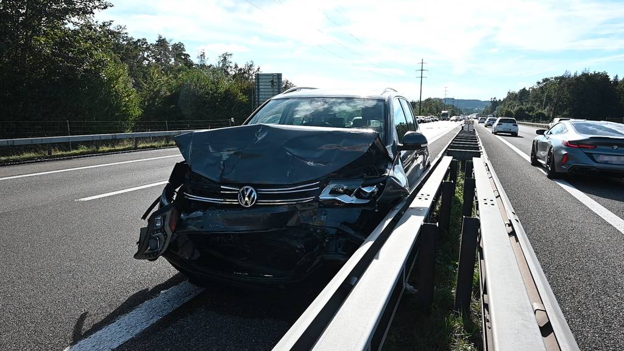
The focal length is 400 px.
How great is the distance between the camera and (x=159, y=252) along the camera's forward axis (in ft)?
8.91

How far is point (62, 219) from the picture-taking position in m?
5.58

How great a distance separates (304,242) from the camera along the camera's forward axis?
2613mm

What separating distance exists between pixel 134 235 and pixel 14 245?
4.01 feet

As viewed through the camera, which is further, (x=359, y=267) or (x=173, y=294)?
(x=173, y=294)

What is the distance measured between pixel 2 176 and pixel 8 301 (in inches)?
311

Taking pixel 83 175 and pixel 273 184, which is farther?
pixel 83 175

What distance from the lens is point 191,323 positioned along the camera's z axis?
9.16 ft

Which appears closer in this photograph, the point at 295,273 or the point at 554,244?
the point at 295,273

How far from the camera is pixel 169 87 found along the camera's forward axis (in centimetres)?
5225

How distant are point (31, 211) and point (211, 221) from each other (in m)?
4.82

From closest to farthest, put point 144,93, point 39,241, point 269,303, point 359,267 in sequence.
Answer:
point 359,267 < point 269,303 < point 39,241 < point 144,93

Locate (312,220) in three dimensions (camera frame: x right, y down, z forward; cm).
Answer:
(1, 30, 264)

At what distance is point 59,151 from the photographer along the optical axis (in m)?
15.1

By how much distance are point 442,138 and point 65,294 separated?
24.0m

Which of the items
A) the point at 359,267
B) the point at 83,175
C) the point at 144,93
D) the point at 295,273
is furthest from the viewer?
the point at 144,93

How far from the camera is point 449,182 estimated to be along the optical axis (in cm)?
479

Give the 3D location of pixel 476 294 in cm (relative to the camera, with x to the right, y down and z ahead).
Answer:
(143, 103, 345)

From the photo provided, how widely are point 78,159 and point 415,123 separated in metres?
11.6

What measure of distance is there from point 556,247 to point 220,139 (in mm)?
4162

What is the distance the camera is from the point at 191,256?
2.79 m

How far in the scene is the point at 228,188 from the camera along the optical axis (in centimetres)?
285

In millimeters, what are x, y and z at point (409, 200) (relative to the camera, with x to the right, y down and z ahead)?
(846, 219, 3434)
